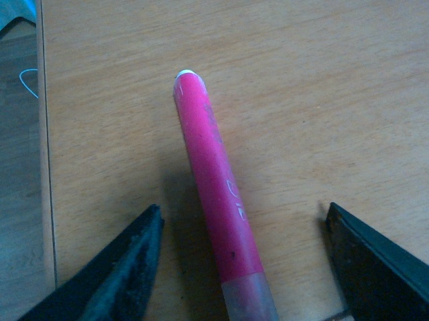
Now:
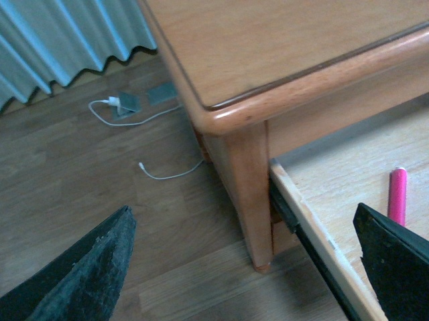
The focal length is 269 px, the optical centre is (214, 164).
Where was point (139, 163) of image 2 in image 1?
hidden
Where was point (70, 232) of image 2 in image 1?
out of view
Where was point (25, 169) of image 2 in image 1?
out of view
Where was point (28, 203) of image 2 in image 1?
out of view
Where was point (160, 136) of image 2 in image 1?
hidden
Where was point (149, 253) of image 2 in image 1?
hidden
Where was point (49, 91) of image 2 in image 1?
out of view
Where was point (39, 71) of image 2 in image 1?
out of view
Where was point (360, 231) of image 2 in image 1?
on the gripper
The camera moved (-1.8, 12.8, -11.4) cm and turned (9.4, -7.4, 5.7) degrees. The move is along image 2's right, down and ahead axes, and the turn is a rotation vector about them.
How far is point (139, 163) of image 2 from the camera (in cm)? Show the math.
In image 1: hidden, so can't triangulate
Estimated depth ~ 88.8 cm
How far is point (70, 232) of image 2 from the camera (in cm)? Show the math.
In image 1: out of view, so can't triangulate
Estimated depth ~ 77.7 cm
